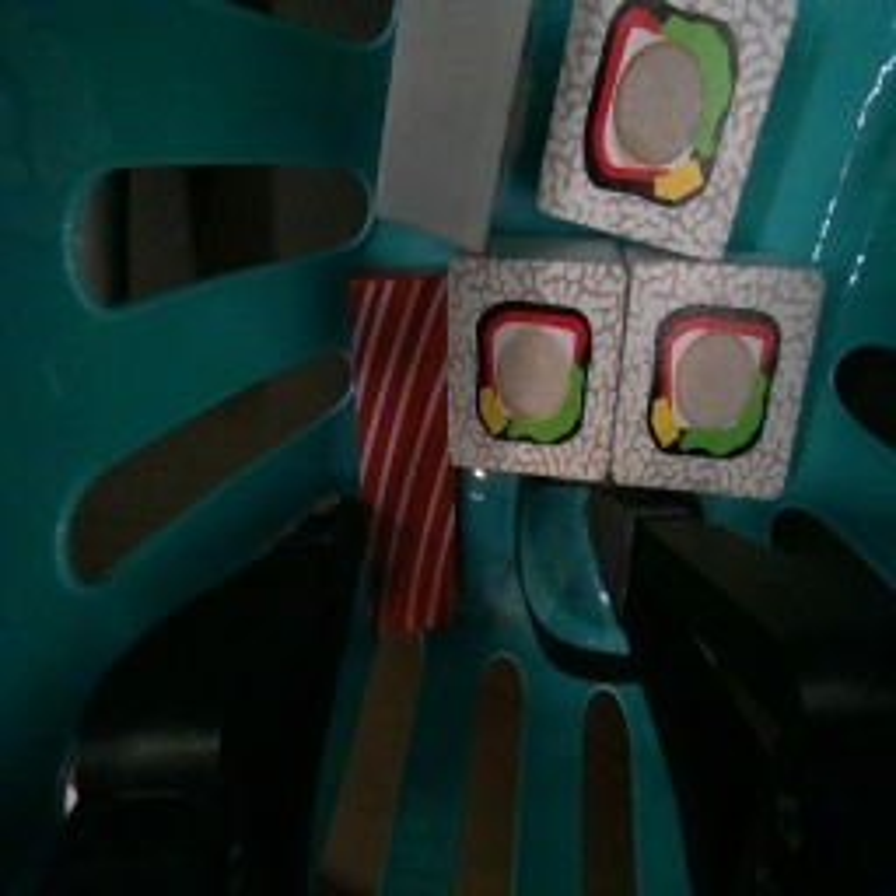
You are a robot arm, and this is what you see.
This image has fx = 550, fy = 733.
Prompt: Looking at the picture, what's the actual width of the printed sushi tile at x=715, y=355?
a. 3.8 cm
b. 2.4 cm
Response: a.

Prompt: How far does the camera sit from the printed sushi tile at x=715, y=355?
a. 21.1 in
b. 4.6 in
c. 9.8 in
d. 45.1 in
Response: b.

